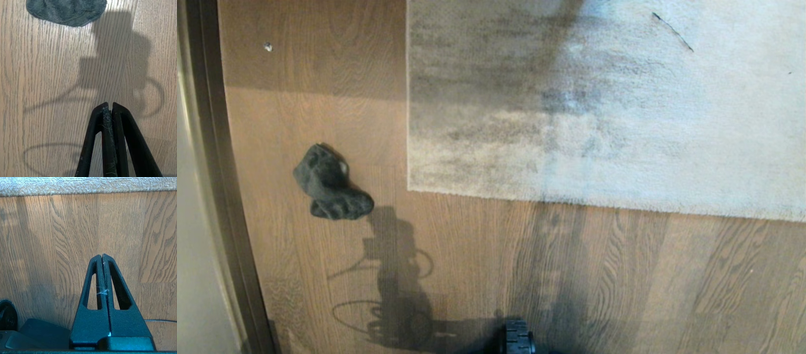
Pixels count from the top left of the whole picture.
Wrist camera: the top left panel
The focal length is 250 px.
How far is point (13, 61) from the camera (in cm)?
46.5
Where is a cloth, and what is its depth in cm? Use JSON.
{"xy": [65, 3], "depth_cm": 39.6}
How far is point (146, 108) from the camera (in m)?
0.49
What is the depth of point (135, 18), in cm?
42.7
